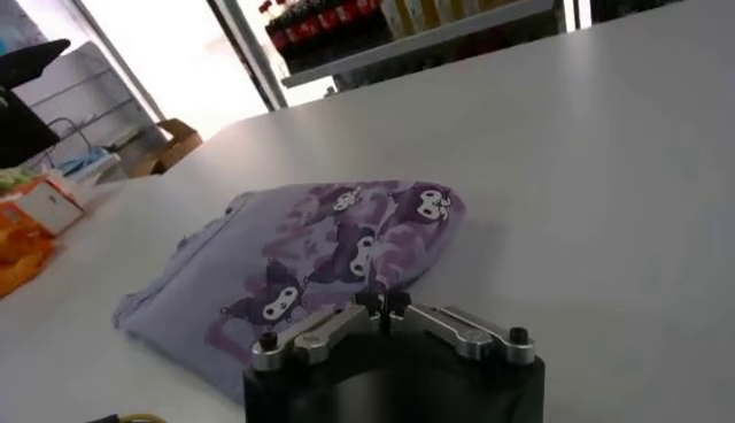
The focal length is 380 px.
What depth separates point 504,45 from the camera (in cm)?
109.7

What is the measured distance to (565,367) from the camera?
0.587 feet

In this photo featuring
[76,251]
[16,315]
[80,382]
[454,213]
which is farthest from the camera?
[76,251]

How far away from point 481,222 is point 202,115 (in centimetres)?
287.7

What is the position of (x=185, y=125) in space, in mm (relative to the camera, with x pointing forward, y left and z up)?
(2794, 1376, 668)

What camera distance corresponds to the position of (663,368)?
163 millimetres

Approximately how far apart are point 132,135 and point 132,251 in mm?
2999

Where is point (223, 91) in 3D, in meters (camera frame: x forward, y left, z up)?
(2.471, 0.969, 0.815)

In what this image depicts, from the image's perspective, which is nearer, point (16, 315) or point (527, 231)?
point (527, 231)

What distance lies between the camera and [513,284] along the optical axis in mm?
226

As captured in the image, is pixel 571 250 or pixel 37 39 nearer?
pixel 571 250

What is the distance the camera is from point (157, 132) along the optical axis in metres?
3.101

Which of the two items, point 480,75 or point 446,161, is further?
point 480,75

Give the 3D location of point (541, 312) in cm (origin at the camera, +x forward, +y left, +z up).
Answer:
(20.6, -9.2, -5.2)

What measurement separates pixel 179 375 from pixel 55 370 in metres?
0.179

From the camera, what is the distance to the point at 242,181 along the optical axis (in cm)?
53.9

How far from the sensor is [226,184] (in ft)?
1.840

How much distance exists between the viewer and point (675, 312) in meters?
0.177

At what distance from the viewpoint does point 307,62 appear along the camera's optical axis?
1.293 m

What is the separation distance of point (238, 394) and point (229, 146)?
0.557 m

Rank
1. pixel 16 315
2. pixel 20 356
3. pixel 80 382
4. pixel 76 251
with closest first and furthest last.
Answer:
1. pixel 80 382
2. pixel 20 356
3. pixel 16 315
4. pixel 76 251

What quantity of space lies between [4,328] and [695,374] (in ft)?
2.327

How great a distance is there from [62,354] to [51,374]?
0.074 feet
